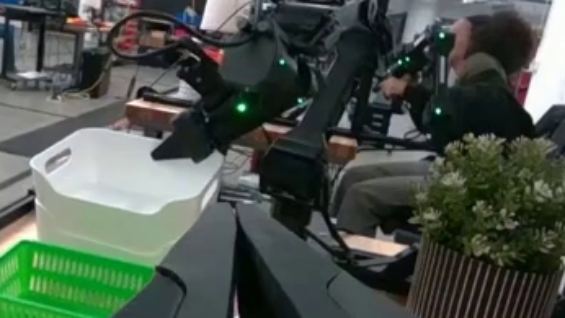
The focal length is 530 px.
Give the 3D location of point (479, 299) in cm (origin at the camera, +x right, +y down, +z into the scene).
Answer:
(19.0, 13.8, 56.5)

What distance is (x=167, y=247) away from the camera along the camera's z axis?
1.752ft

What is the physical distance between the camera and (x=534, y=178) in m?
0.56

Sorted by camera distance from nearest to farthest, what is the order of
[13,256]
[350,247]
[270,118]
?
[13,256] < [270,118] < [350,247]

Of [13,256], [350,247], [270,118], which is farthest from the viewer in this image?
[350,247]

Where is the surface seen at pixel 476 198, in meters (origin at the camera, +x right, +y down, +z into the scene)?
(0.189, 0.038, 0.568)

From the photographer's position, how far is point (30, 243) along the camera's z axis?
1.737 feet

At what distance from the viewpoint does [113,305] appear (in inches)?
20.79

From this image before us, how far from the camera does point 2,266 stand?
48.7 centimetres

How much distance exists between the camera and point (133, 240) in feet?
1.73

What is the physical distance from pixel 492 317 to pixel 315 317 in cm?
55.7

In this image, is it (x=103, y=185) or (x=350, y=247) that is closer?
(x=103, y=185)

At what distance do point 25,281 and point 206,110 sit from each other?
0.28m

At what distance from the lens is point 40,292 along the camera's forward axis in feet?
1.74

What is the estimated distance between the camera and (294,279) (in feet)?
0.24

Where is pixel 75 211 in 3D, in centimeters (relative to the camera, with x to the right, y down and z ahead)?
(-21.3, 5.5, 52.3)

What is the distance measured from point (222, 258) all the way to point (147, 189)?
22.46 inches

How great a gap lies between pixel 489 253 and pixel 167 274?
0.52 metres

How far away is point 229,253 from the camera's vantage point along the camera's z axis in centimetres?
8.1

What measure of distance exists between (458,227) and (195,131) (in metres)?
0.30

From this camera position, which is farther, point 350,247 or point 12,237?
point 350,247

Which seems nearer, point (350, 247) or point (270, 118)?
point (270, 118)

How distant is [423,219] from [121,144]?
1.161 ft
